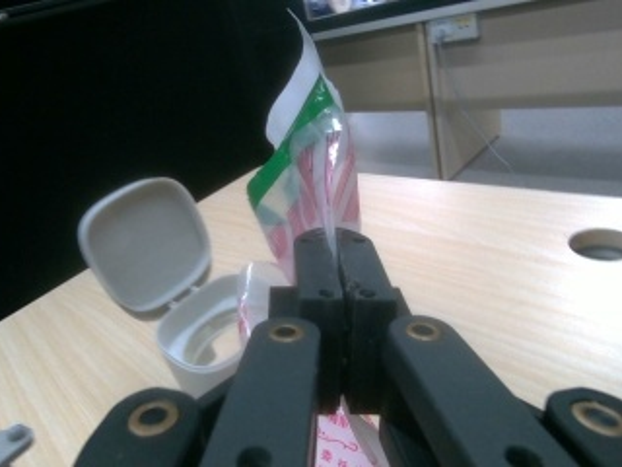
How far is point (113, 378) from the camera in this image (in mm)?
377

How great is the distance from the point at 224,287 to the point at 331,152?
0.174 metres

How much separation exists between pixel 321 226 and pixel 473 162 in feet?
6.893

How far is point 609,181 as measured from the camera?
166.1cm

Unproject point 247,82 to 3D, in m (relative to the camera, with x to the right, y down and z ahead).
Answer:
(-0.215, -0.509, 1.418)

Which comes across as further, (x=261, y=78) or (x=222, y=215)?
(x=261, y=78)

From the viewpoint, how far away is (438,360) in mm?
64

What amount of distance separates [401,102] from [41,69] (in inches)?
54.47

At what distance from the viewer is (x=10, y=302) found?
99.5cm

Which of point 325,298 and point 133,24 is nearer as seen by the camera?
point 325,298

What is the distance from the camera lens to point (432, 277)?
39.2 centimetres

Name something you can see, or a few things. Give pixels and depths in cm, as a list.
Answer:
- container [201, 341]: 27.0 cm

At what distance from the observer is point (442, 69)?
5.487 feet

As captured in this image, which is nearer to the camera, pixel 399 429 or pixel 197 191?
pixel 399 429

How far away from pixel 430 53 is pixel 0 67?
140.7 centimetres

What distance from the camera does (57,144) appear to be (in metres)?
1.026

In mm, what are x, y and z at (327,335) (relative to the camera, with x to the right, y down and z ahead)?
(3, 19, 80)

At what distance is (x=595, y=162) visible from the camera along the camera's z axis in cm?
179.7
